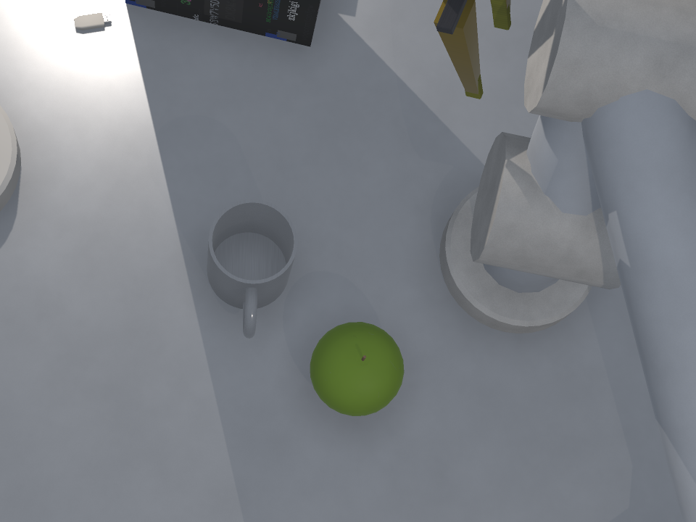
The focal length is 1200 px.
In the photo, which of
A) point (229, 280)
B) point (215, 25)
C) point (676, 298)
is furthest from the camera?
point (215, 25)

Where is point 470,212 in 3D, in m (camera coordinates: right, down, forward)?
(0.112, -0.045, 1.096)

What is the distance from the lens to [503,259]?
3.176ft

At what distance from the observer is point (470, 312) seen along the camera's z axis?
3.587 feet

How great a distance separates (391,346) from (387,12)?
358 mm

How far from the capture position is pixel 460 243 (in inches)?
42.75

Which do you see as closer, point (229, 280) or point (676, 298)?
point (676, 298)

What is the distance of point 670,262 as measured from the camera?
0.838 metres

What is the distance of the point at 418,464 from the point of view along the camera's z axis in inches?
41.64

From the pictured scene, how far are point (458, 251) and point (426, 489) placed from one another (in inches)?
8.35

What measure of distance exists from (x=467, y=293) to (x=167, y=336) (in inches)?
10.62

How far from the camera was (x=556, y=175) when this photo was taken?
0.924 m

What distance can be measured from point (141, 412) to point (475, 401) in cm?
29.7

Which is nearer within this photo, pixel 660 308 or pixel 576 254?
pixel 660 308

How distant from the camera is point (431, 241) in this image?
3.675ft

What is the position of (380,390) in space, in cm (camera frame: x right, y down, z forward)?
(2.7, 10.8, 100.6)

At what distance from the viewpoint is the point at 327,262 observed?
3.614 ft

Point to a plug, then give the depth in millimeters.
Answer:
[91,21], 1135 millimeters
